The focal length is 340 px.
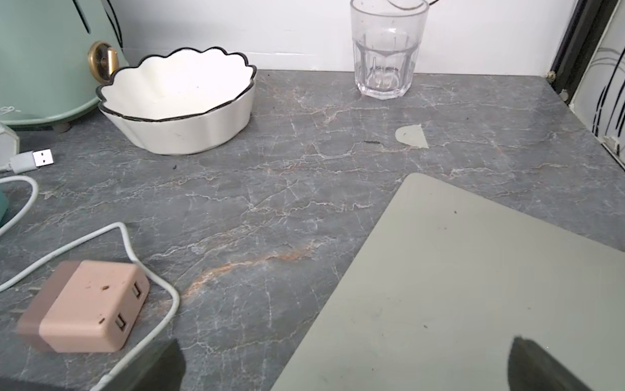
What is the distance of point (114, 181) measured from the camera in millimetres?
307

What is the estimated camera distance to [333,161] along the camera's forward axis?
310 mm

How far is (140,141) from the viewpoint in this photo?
12.44 inches

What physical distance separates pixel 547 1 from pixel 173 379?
20.49 inches

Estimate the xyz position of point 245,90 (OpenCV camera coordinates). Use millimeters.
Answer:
(-61, -91, 316)

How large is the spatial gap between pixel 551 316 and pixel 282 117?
281 mm

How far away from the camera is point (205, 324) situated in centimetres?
21.7

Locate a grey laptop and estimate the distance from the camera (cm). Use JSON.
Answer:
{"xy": [502, 281], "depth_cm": 20.4}

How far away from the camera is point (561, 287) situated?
0.198 m

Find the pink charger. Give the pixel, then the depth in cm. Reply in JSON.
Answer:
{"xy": [83, 313], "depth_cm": 19.8}

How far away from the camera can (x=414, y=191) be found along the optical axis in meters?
0.261

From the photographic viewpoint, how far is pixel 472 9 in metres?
0.405

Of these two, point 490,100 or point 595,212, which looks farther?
point 490,100

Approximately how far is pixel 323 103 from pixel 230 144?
113 mm

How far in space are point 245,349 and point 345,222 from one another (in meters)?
0.104

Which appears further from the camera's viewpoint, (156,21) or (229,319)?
(156,21)

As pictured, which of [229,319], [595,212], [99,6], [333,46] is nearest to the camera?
[229,319]

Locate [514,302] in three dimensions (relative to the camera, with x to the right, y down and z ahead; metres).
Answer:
(0.118, 0.058, 0.194)

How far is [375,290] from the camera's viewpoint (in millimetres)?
208
